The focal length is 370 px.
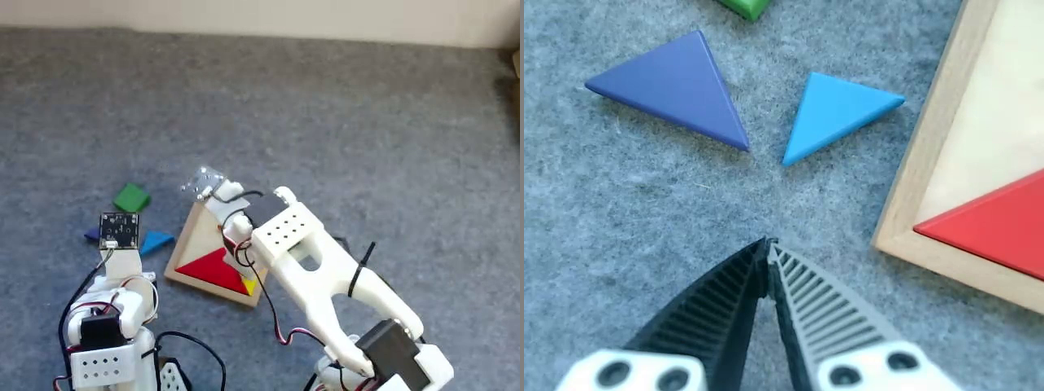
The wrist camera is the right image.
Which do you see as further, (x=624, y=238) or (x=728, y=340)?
(x=624, y=238)

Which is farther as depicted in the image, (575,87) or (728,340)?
(575,87)

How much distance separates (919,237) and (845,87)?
5.6 centimetres

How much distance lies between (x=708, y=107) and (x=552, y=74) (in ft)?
0.219

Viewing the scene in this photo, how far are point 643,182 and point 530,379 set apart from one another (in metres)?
0.083

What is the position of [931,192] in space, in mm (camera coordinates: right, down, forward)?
(51, -1, 127)

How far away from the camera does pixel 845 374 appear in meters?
0.073

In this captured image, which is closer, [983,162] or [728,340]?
[728,340]

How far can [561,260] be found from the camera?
137 millimetres

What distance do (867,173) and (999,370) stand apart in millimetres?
81

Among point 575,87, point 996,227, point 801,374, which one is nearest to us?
point 801,374

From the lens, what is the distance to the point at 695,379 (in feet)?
0.229

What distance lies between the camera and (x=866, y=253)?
130mm

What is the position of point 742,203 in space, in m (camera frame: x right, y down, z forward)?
(-0.015, 0.003, 0.135)

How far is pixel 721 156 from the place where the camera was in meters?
0.136

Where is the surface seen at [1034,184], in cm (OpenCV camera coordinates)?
(8.2, -0.4, 12.0)

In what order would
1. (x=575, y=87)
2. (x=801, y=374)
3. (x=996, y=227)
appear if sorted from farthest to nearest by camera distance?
(x=575, y=87), (x=996, y=227), (x=801, y=374)

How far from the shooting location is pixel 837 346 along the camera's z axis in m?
0.079

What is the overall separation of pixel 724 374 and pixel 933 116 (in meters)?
0.101

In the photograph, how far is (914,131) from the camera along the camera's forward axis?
12.6 cm

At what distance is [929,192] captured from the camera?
4.98 inches

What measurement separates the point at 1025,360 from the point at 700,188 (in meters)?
0.128

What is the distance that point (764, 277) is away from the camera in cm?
11.7
